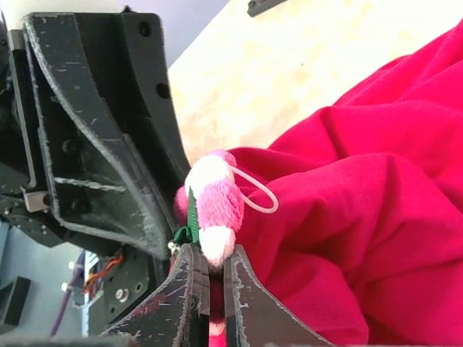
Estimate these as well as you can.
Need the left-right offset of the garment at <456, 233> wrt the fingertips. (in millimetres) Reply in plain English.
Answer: Looks like 103 millimetres right.
